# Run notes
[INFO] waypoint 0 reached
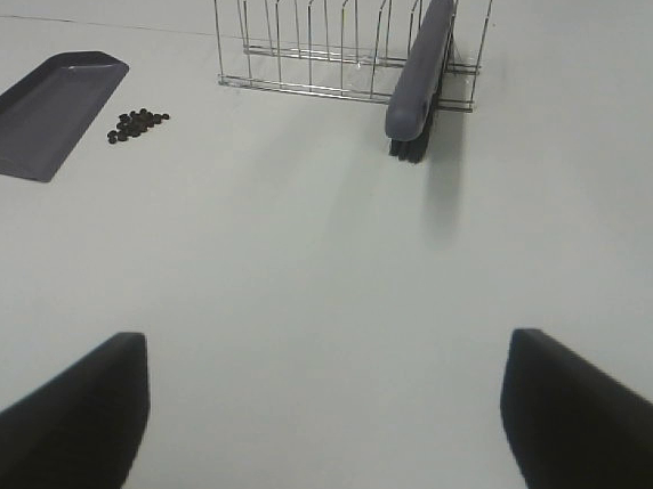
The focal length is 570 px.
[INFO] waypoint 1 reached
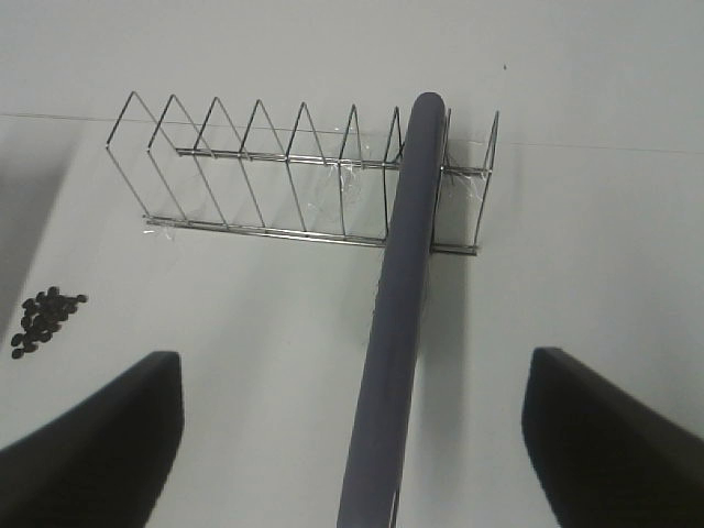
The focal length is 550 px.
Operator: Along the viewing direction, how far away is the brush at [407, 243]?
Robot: 36.4 cm.
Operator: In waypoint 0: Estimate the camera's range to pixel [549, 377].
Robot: 10.1 cm.
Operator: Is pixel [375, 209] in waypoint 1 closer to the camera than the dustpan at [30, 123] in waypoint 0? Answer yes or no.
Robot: Yes.
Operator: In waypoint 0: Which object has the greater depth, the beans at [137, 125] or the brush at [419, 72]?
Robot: The beans.
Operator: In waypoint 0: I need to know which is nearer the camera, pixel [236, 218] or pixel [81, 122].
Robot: Pixel [236, 218].
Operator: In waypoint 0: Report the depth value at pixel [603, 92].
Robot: 65.2 cm.
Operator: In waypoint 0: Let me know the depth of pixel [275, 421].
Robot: 38.4 cm.
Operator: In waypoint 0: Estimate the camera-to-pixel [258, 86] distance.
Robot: 66.4 cm.
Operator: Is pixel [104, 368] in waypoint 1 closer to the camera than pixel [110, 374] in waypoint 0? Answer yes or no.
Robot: No.
